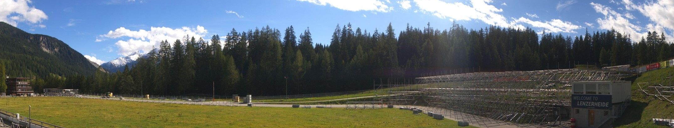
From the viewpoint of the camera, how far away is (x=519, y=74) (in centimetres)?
3773

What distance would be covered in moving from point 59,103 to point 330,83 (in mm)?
30384

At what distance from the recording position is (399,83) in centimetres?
5795

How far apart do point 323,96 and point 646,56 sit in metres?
40.6

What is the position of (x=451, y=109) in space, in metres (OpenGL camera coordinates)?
(9.87, -3.74, -39.37)

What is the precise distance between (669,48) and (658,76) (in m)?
25.2

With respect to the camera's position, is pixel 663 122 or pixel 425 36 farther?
pixel 425 36

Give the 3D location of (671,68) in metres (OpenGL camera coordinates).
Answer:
(25.19, -0.37, -33.39)

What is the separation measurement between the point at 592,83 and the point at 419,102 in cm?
2118

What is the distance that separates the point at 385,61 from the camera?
6221 cm

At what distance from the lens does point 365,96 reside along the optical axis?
57.3 meters

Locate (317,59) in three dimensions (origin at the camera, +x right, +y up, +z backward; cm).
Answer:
(-160, 43, -7281)

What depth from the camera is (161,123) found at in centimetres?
3155

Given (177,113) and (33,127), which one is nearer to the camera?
(33,127)

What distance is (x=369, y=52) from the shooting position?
65685 mm

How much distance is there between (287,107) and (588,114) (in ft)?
101

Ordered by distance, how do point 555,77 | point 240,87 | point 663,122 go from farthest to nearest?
1. point 240,87
2. point 555,77
3. point 663,122

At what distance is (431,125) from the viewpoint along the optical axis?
26958mm

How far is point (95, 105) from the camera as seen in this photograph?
180 feet

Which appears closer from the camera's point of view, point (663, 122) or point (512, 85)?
point (663, 122)

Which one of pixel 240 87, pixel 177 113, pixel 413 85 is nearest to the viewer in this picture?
pixel 177 113

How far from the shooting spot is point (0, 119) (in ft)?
112

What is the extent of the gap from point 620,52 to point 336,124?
52.2 metres
